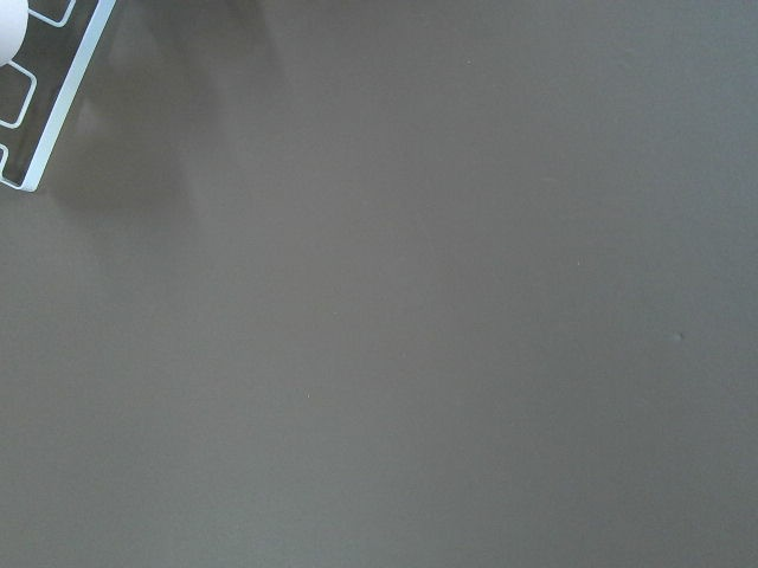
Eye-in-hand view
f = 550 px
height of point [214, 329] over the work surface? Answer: 0.0 centimetres
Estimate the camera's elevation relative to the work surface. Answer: 39.5 centimetres
